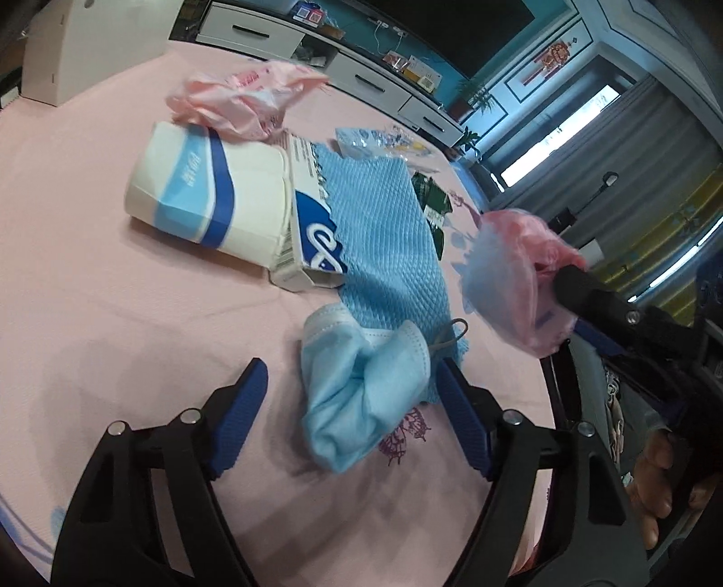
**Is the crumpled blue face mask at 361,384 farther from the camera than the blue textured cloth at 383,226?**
no

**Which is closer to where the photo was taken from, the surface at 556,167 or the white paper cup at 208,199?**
the white paper cup at 208,199

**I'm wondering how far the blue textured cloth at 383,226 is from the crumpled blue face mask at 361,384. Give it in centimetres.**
13.5 cm

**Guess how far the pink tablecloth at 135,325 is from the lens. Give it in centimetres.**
9.6 cm

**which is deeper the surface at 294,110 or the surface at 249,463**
the surface at 294,110

